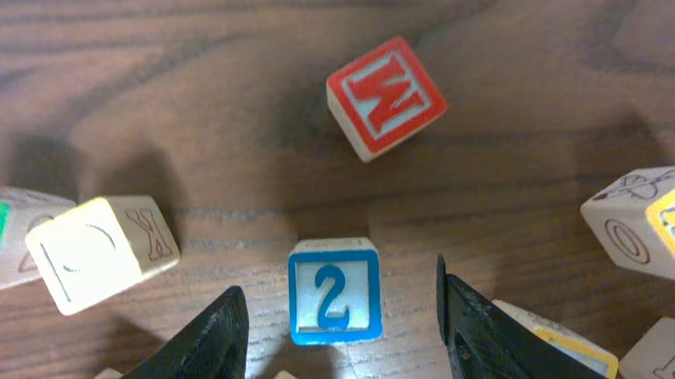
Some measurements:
Loading items starting from the right side of the image, is the block located at column 385, row 98 loaded after or before the cube located at column 103, row 246?
Before

From the wrist camera's view, on which side of the gripper, right or left, could another object sit without sharing the cube located at column 103, row 246's side?
Right

